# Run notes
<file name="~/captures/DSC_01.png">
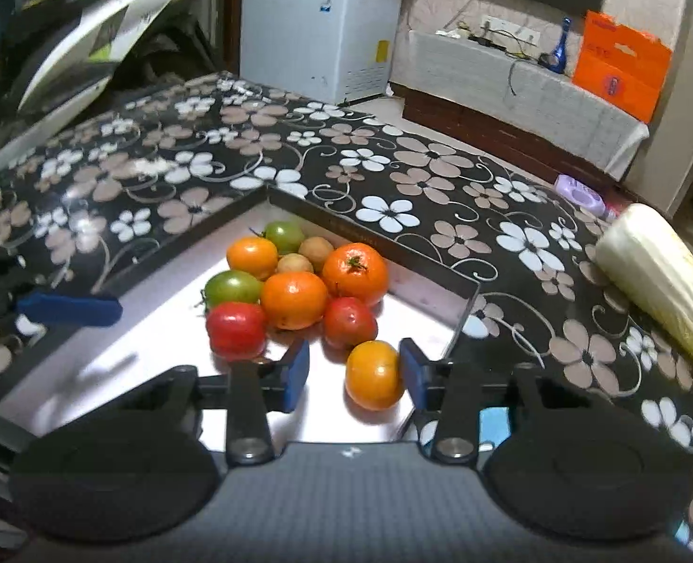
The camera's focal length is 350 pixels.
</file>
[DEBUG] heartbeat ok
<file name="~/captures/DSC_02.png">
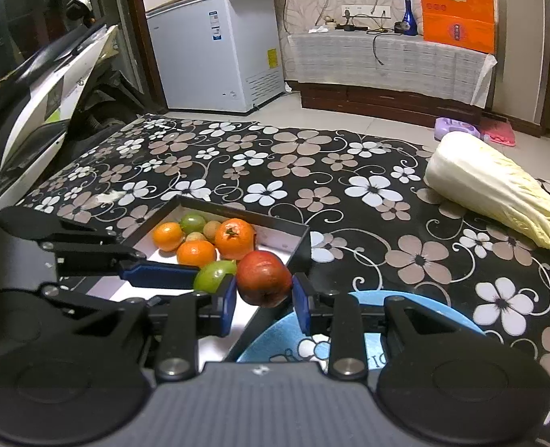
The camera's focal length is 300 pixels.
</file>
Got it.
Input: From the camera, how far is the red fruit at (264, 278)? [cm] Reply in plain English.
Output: Looks like 14.0 cm.
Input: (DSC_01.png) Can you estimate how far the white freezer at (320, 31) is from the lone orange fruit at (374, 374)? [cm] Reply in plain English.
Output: It comes to 183.3 cm.
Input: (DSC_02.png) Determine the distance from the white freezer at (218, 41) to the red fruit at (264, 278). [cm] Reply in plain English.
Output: About 187.2 cm, straight-line.
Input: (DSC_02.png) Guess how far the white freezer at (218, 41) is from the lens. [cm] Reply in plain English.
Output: Estimated at 157.8 cm.
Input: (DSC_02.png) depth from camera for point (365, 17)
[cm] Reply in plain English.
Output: Around 155.8 cm.
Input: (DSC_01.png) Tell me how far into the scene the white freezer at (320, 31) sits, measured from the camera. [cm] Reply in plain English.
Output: About 144.5 cm.
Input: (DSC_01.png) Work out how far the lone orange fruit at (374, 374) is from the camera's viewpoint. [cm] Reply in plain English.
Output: Somewhere near 15.9 cm.
